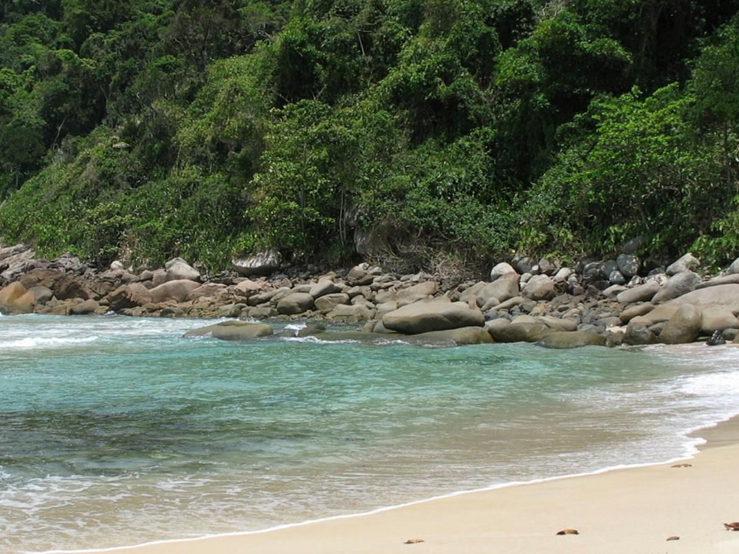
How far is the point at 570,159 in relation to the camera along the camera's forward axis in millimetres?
20256

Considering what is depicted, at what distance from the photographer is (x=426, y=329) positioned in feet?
48.7

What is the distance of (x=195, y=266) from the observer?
1048 inches

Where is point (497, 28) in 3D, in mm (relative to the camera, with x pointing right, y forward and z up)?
(4228, 26423, 8214)

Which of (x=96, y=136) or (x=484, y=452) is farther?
(x=96, y=136)

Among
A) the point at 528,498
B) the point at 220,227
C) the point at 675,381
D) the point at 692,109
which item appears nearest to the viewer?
the point at 528,498

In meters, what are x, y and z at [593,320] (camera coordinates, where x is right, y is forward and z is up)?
(4.21, 15.02, -0.81)

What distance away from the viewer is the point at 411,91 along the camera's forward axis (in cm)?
2499

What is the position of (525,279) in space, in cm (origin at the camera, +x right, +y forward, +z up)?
(360, 1847, -6)

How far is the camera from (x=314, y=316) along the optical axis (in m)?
19.1

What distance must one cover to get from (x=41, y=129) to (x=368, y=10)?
23.3 metres

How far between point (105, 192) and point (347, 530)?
31.7 metres

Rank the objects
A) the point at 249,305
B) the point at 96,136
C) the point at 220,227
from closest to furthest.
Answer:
the point at 249,305 → the point at 220,227 → the point at 96,136

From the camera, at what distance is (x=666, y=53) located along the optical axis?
75.0 ft

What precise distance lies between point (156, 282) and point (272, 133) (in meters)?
5.81

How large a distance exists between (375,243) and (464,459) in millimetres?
16552

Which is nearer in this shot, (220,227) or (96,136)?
(220,227)

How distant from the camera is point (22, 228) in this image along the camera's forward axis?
35406 mm

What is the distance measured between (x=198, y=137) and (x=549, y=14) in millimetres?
14004

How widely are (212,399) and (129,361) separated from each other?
4.06m

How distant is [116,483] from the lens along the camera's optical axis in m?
5.80

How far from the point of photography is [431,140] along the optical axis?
2458cm

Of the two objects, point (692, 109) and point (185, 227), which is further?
point (185, 227)
